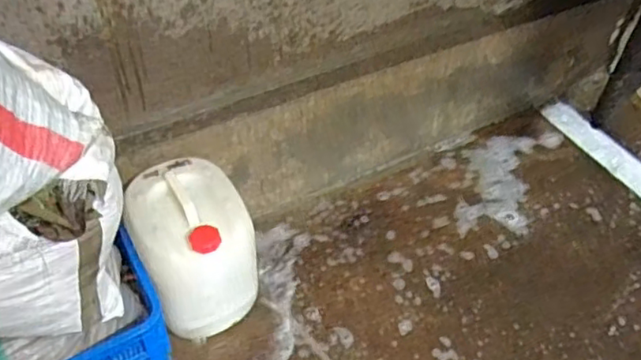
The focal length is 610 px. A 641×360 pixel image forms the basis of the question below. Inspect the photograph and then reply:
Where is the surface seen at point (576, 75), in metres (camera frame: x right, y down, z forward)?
(0.917, -0.375, 2.199)

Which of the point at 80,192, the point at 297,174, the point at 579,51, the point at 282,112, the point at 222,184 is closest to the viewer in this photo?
the point at 80,192

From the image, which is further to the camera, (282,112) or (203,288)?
(282,112)

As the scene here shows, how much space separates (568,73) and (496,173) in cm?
52.3

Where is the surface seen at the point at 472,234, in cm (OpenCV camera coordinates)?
(45.2, 16.3, 182.6)

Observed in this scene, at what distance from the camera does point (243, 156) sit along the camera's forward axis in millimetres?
1647

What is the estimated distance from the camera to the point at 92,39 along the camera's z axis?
127.8cm

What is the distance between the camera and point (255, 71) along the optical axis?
5.096 ft

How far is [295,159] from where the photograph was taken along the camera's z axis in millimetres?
1755

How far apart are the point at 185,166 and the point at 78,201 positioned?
1.561ft

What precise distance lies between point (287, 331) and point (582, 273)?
869mm

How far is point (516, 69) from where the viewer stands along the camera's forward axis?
2045mm

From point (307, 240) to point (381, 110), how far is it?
0.435 meters

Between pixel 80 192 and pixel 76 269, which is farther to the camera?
pixel 76 269

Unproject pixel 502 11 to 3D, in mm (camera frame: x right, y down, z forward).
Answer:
(563, -522, 1901)

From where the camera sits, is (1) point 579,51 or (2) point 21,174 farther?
(1) point 579,51

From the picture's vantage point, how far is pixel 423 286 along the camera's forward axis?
169.4cm

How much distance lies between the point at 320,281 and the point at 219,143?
18.30 inches

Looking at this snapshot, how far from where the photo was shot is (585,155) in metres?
2.107

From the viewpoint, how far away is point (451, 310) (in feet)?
5.435

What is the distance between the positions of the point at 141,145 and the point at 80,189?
1.581 ft

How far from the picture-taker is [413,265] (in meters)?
1.739

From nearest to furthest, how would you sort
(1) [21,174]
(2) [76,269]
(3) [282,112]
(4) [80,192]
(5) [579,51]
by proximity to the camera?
(1) [21,174], (4) [80,192], (2) [76,269], (3) [282,112], (5) [579,51]
